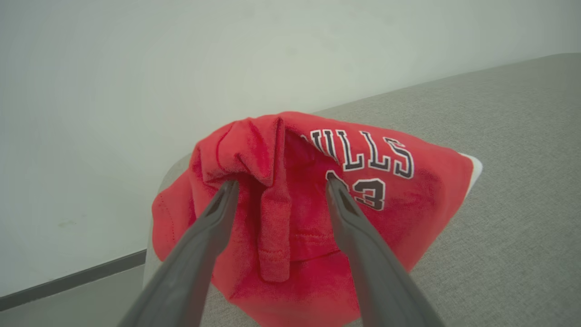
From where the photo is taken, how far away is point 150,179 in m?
0.463

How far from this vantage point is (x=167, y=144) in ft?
1.380

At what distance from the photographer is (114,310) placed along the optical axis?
48.4 cm

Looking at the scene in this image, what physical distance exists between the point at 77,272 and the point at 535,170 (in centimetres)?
91.3

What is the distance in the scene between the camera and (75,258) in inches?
21.49

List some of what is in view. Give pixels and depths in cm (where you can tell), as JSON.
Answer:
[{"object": "crumpled red jersey", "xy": [408, 218]}, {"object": "grey seat", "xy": [522, 181], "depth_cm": 19.2}]

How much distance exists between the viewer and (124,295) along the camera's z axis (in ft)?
1.663

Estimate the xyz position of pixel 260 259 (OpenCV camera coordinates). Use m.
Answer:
(-0.017, 0.043, 0.122)

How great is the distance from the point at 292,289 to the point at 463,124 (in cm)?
27.9

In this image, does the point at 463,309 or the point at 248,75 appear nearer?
the point at 463,309

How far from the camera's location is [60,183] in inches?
15.98

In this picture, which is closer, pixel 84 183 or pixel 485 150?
pixel 485 150

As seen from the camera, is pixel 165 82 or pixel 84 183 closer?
pixel 165 82

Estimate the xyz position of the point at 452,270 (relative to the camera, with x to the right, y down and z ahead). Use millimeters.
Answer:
(112, 63, 151)

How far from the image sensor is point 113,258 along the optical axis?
589 millimetres

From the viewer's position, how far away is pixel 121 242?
1.844ft

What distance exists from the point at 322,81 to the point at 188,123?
266mm

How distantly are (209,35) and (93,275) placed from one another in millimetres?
644
